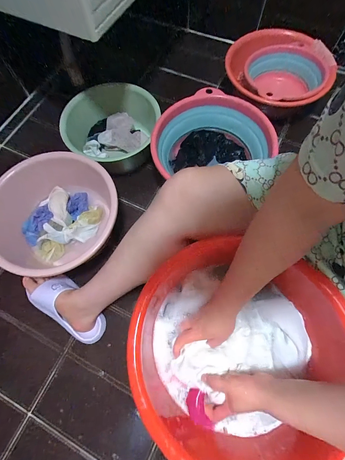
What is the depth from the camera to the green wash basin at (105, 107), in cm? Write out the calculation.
Edge pixels: (60, 115), (160, 115)
Physical size across the line of sight ~ 32.5 cm
Size in the image = 160 - 60 = 100 px
Focal length ~ 230 px
Depth = focal length * physical size / size in the image = 230 * 32.5 / 100 = 74.8 cm
